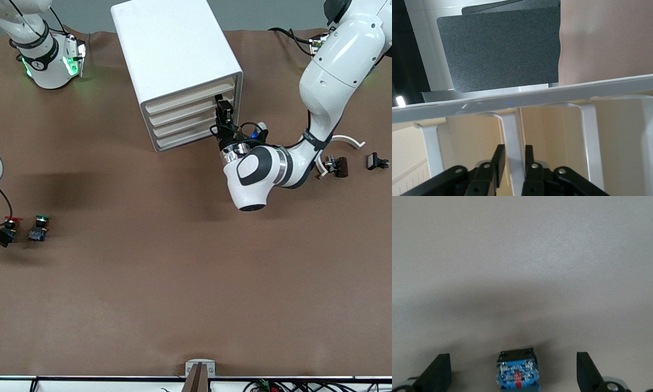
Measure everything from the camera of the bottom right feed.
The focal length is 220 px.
Looking through the wrist camera, the vertical separation between the gripper's forward line and the red button at <517, 377> is 0.9 in down.
The forward distance from the fingertips along the tool axis to the red button at <517, 377> is 0.4 in.
